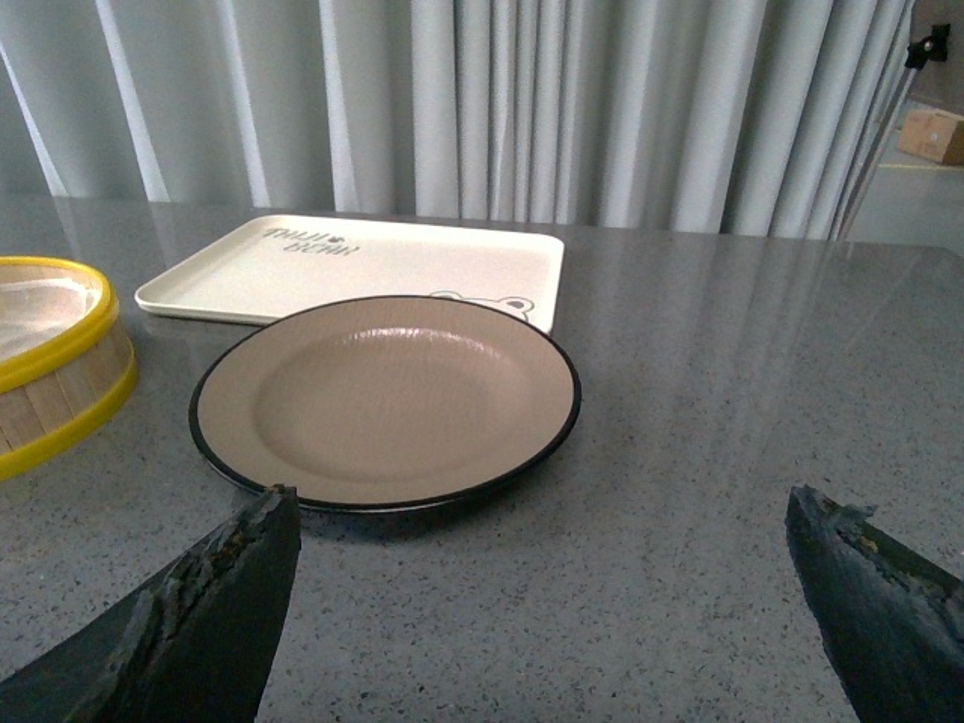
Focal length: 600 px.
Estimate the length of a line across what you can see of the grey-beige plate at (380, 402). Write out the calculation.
True size ~ 21.2 cm
Edge pixels: (192, 404), (579, 404)
Apparent size = 579 - 192 = 387 px
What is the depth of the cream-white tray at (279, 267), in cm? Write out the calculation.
True size ~ 38.5 cm
Edge pixels: (174, 267), (560, 276)
Apparent size = sqrt((560 - 174)**2 + (276 - 267)**2) = 386 px
Depth = focal length * true size / apparent size = 600 * 38.5 / 386 = 59.8 cm
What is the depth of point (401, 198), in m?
0.804
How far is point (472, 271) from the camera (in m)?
0.622
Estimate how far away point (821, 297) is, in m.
0.586
